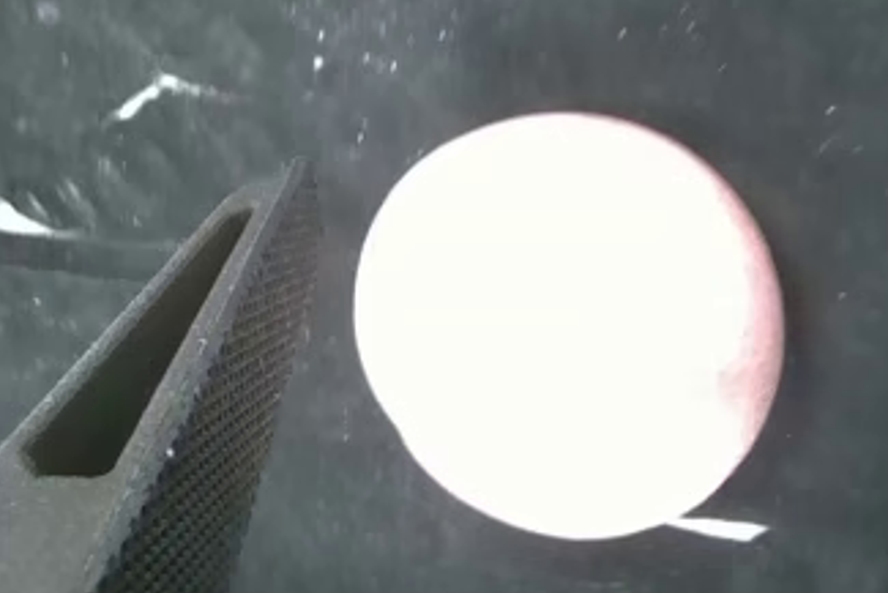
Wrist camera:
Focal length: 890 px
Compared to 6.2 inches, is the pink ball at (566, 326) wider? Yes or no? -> No
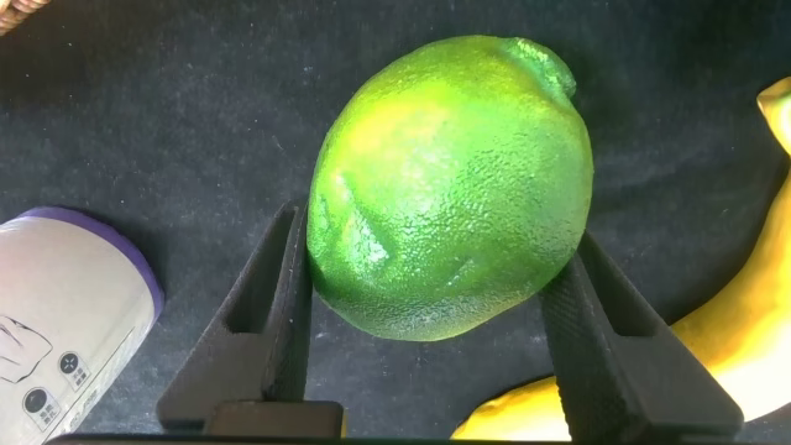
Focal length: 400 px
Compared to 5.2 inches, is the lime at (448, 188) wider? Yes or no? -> No
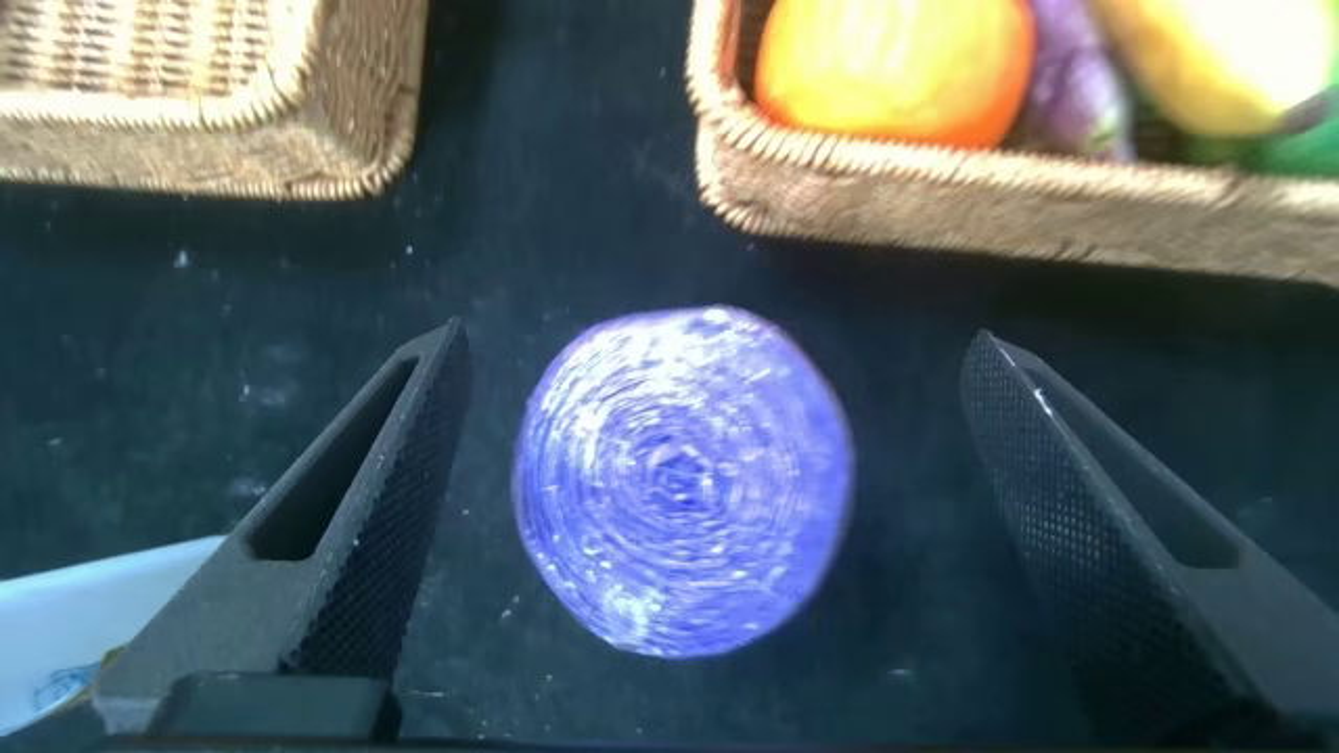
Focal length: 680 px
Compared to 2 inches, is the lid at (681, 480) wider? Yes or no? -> Yes
